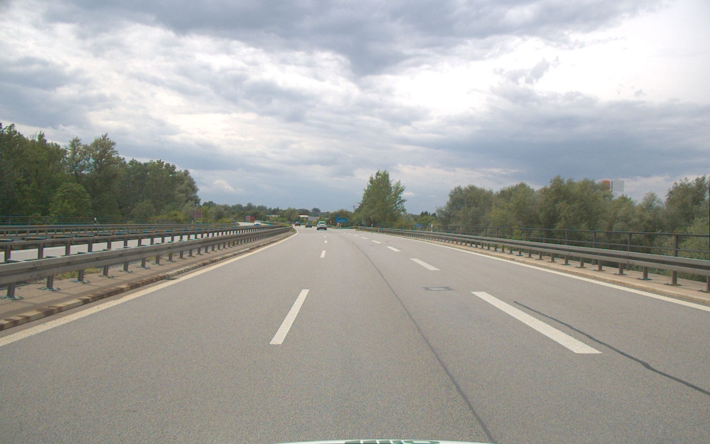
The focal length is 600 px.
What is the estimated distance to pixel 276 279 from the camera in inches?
627

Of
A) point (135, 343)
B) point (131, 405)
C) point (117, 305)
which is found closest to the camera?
point (131, 405)

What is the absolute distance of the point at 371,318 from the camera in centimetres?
950

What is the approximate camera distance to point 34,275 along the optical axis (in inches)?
392

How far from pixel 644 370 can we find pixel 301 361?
3.63 meters

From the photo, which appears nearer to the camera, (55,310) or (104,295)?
(55,310)

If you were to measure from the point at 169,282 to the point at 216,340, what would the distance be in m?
7.87

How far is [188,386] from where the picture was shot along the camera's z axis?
18.4ft

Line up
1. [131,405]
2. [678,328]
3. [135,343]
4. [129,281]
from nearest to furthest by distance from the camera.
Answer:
[131,405] < [135,343] < [678,328] < [129,281]

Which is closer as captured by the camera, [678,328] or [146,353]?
[146,353]

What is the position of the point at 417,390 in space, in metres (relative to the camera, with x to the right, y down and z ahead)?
(0.52, 1.51, 5.49)

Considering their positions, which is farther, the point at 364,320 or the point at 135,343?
the point at 364,320

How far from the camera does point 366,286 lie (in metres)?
14.3

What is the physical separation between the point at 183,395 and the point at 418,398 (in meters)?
2.08

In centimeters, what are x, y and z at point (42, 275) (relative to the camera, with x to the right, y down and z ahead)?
(-544, 93, 1020)

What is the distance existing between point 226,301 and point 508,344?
5.99m

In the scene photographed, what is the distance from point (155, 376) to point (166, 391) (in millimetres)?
575

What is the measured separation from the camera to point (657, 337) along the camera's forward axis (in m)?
7.92

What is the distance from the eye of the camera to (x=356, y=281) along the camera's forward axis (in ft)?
50.6

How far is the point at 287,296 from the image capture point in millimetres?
12190

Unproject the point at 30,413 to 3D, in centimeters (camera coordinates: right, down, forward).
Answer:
(-267, 150, 483)

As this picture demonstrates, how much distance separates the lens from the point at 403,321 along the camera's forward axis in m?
9.31

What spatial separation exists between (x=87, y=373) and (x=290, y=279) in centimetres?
984
